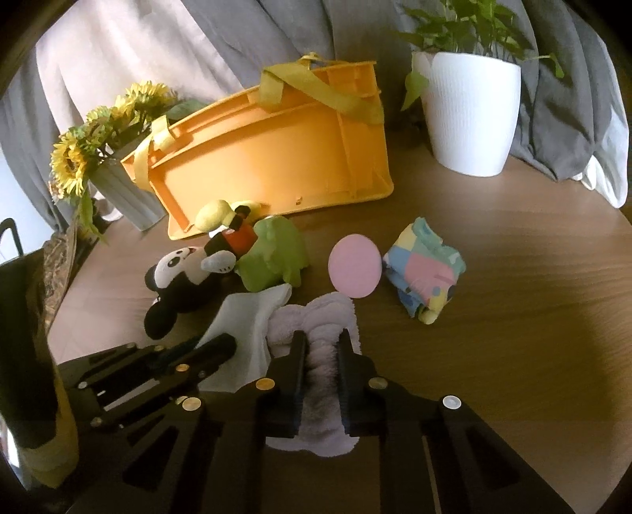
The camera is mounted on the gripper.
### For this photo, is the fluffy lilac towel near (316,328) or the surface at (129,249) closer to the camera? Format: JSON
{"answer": "fluffy lilac towel near (316,328)"}

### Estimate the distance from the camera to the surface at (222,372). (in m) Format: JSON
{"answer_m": 0.139}

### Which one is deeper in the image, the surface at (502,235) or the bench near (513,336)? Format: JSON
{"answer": "surface at (502,235)"}

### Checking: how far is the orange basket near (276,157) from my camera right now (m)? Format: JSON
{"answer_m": 0.211}

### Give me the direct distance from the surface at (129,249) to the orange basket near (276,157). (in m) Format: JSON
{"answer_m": 0.344}

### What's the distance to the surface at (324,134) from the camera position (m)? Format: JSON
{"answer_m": 0.190}

